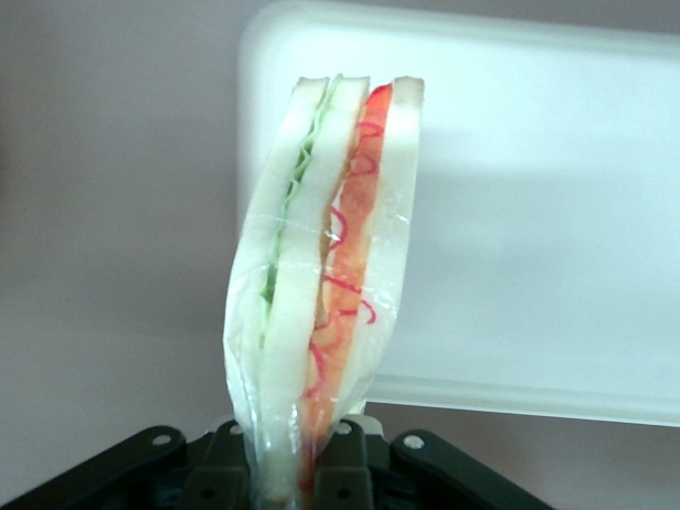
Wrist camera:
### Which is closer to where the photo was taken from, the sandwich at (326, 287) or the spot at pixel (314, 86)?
The sandwich at (326, 287), I think.

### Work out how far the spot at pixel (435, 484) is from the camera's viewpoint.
9.5 cm, roughly.

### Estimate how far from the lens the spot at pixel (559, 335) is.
Close to 32.0 cm.

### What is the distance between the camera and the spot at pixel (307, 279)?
I'd estimate 11.3 cm.

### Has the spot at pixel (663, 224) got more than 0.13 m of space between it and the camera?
Yep

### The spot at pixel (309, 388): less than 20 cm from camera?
Yep

